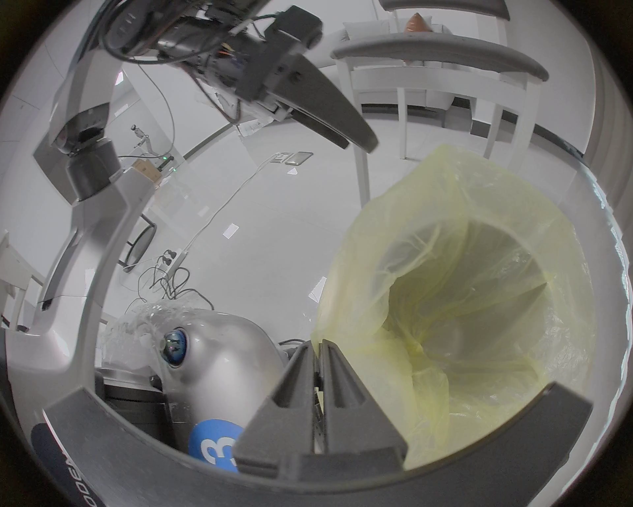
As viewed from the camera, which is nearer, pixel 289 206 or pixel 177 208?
pixel 289 206

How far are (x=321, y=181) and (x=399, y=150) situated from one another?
413 mm

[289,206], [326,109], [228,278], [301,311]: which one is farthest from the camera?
[289,206]

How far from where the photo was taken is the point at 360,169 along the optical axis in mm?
421

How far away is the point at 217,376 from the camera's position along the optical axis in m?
0.134

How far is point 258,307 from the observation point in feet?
1.502

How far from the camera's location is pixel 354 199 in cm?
58.1

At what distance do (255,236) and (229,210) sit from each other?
310 mm

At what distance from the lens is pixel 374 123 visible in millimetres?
951

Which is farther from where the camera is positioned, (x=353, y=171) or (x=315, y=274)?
(x=353, y=171)

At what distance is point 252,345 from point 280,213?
1.825 feet

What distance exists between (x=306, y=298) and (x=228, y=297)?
0.271m

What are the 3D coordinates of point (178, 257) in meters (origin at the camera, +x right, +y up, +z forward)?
(-0.657, -0.020, 0.679)

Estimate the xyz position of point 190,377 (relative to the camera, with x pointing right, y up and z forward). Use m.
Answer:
(-0.137, -0.133, 0.132)

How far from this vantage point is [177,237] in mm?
839

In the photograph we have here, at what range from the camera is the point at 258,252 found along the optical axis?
57.5 centimetres

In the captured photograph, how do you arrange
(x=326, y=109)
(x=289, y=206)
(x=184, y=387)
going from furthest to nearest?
1. (x=289, y=206)
2. (x=184, y=387)
3. (x=326, y=109)

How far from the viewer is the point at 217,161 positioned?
4.706 ft

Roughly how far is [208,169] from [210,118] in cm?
221.9

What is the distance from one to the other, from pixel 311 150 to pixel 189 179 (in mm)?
1410

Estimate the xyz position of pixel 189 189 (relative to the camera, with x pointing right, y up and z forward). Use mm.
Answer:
(-1109, 557, 1229)

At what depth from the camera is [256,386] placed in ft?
0.436

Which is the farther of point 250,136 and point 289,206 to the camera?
point 250,136
